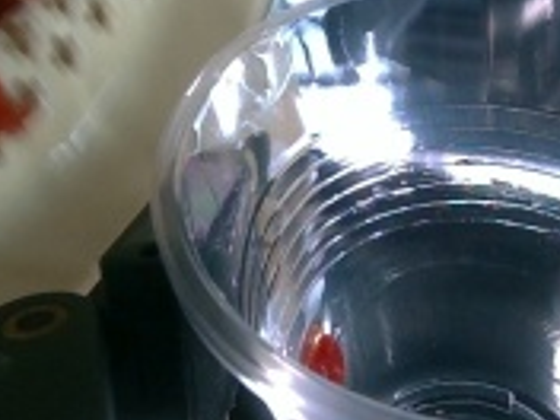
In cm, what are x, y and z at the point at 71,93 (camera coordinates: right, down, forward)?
(-4.3, -2.5, 15.5)

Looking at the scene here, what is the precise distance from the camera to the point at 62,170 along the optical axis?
153mm

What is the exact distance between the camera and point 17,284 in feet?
0.45

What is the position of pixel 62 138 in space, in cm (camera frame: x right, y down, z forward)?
(-4.5, -1.5, 15.4)

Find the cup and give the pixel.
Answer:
(520,300)

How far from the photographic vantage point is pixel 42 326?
7.2 cm

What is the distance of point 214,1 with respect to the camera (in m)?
0.17

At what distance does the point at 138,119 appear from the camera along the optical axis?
0.16m

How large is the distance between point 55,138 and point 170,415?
0.09 meters

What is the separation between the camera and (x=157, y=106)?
0.545 feet

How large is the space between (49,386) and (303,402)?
22mm

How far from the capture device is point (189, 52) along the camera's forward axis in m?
0.17

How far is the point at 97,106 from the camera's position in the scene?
16.0 cm
